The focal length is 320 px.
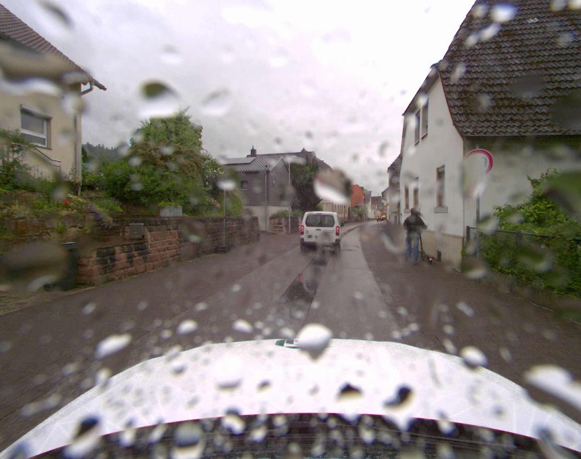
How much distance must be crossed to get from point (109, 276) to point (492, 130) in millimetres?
9642

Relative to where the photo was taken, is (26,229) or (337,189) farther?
(337,189)

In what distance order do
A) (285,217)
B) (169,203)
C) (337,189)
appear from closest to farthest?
(169,203), (285,217), (337,189)

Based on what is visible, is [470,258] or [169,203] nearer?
[470,258]

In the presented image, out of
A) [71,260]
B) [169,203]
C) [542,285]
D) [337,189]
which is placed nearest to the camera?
[542,285]

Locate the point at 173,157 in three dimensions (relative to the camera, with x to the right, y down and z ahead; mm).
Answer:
(-4730, -2886, 13129)

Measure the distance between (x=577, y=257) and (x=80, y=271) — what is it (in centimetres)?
870

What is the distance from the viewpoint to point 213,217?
44.2 feet

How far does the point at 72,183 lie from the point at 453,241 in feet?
43.6

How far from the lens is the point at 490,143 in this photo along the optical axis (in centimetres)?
705

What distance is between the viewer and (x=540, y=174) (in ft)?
25.4

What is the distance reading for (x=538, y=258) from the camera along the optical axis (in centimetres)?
529

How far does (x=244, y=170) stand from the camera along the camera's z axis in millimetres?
27361

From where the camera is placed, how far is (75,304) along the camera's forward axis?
5.91 m

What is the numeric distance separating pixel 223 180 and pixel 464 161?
12.0 metres

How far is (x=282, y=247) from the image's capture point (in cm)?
1598

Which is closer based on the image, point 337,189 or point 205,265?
point 205,265

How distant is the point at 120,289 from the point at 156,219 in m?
4.15

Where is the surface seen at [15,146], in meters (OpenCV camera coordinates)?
(-7.44, -2.24, 8.86)

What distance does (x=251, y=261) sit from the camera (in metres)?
11.3

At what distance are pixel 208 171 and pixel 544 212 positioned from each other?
12879 millimetres

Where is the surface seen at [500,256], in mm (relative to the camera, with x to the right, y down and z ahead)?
(4268, 525, 6547)

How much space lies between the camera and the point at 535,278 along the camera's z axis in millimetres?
5289
